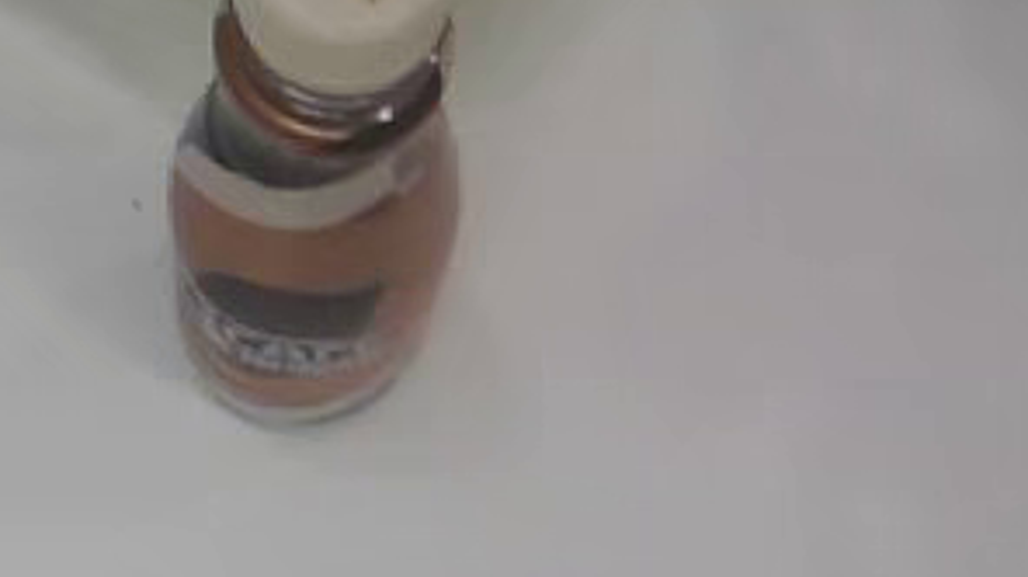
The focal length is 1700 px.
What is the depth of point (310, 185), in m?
0.28
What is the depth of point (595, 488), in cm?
40.2
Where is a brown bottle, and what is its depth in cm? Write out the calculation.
Position in the image: (310, 182)
Opposite edges: (182, 137), (449, 137)
Size in the image = 449 − 182 = 267 px
Physical size ≈ 4.8 cm
Depth = focal length × physical size / size in the image = 1700 × 4.8 / 267 = 30.6 cm
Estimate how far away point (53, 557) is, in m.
0.38
